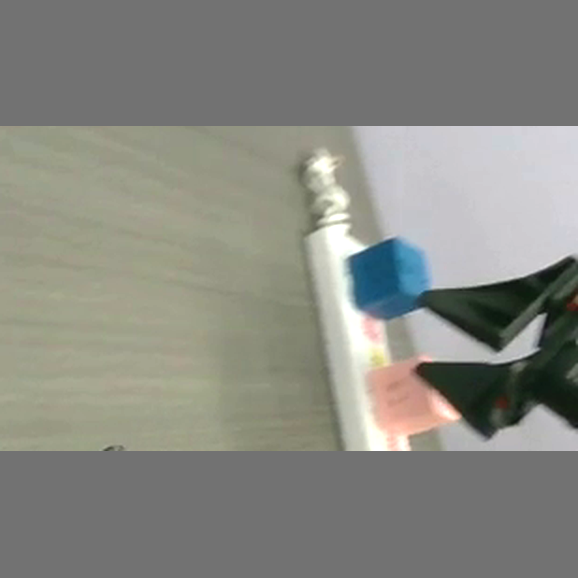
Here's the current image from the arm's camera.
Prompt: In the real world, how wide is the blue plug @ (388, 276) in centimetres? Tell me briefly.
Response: Roughly 7.9cm.

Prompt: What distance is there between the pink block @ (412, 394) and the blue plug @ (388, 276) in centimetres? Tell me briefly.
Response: The distance is about 12.0cm.

